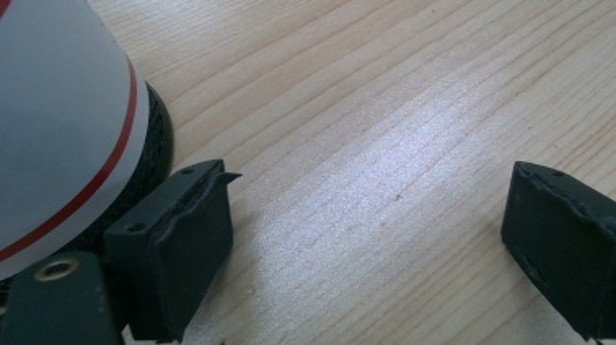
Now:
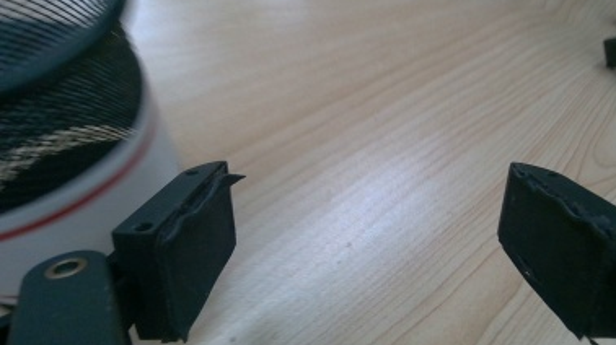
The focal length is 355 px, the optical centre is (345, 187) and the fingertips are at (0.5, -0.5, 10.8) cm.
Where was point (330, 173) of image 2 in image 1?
[367, 91]
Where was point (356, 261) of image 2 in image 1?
[409, 222]
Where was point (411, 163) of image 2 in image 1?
[490, 73]
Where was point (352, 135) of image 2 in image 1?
[400, 36]
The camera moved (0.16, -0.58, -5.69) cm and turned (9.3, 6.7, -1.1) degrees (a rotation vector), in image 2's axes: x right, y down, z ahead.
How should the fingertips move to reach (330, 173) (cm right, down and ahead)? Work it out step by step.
In image 1: (367, 91)
Lens distortion: small
With the camera's turn undone = (367, 91) rotated by (-9.3, -6.7, 1.1) degrees = (327, 151)
Parallax in y = 151 − 173 = -22 px
Pixels from centre = 151 − 187 = -36 px
Depth = (focal length × move down − pixels from centre × move ahead) / parallax = (355 × (-0.58) − (-36) × (-5.69)) / (-22) = (-205.9 − 204.84) / (-22) = -410.74 / (-22) = 18.7 cm
Right of the camera = (x − centre x) × depth / focal length = (330 − 345) × 18.7 / 355 = -0.8 cm
Down from the camera = (y − centre y) × depth / focal length = (173 − 187) × 18.7 / 355 = -0.7 cm
From the fingertips = (right, down, depth) − fingertips = (-0.8, -0.7, 18.7) − (0.5, -0.5, 10.8) = (-1.3, -0.2, 7.9) cm
Between the fingers? no
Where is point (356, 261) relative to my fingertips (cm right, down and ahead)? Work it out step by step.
In image 1: (409, 222)
Lens distortion: small
With the camera's turn undone = (409, 222) rotated by (-9.3, -6.7, 1.1) degrees = (367, 282)
Parallax in y = 282 − 261 = 21 px
Pixels from centre = 282 − 187 = 95 px
Depth = (focal length × move down − pixels from centre × move ahead) / parallax = (355 × (-0.58) − 95 × (-5.69)) / 21 = (-205.9 − (-540.55)) / 21 = 334.65 / 21 = 15.9 cm
Right of the camera = (x − centre x) × depth / focal length = (356 − 345) × 15.9 / 355 = 0.5 cm
Down from the camera = (y − centre y) × depth / focal length = (261 − 187) × 15.9 / 355 = 3.3 cm
From the fingertips = (right, down, depth) − fingertips = (0.5, 3.3, 15.9) − (0.5, -0.5, 10.8) = (0.0, 3.8, 5.1) cm
Between the fingers? no
